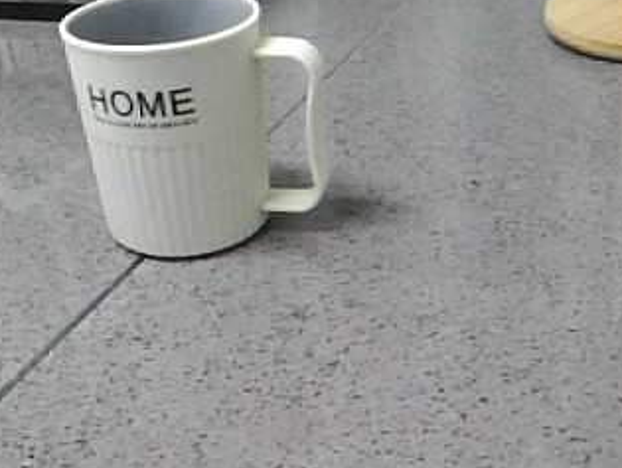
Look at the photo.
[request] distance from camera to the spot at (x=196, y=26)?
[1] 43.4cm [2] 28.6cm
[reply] 1
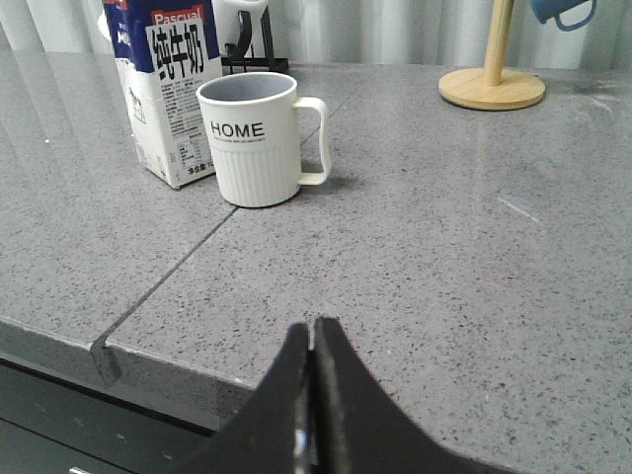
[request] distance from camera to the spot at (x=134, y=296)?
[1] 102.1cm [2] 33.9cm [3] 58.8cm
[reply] 2
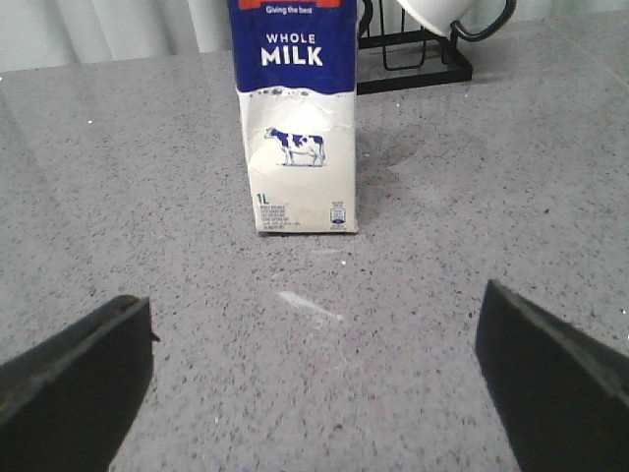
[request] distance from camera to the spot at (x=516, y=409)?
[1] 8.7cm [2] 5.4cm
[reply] 1
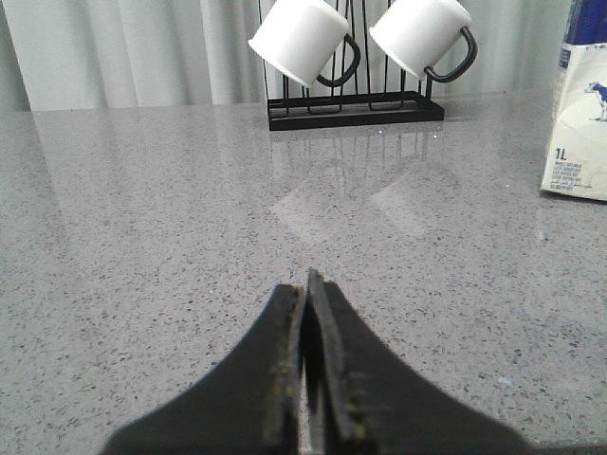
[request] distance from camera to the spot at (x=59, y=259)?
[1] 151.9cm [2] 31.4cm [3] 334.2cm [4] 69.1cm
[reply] 2
